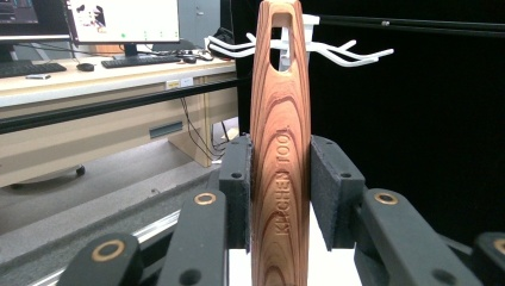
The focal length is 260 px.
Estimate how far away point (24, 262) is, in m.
1.194
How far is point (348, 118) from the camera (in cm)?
121.6
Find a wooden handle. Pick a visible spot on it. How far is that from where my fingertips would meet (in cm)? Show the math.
Where the fingertips would meet: pixel (274, 160), depth ≈ 11.4 cm
Wooden handle: pixel (280, 155), depth ≈ 9.5 cm
Ahead = object depth − fingertip depth = 9.5 − 11.4 = -1.9 cm
Right of the fingertips ≈ 0.1 cm
Down from the fingertips ≈ -0.3 cm
Total distance = √(ahead² + right² + down²) = √((-1.9)² + 0.1² + (-0.3)²) = 1.9 cm
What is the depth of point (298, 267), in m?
0.097
